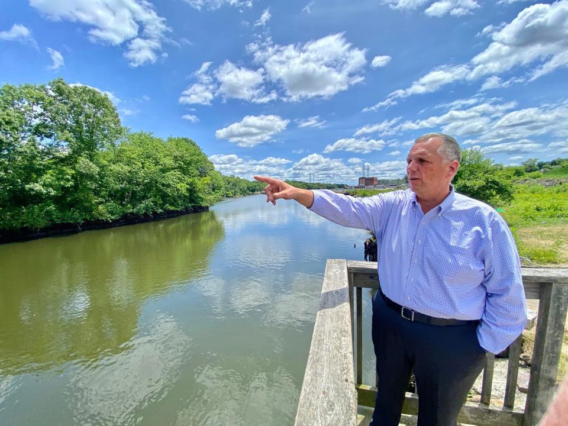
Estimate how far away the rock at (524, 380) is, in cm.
303.9
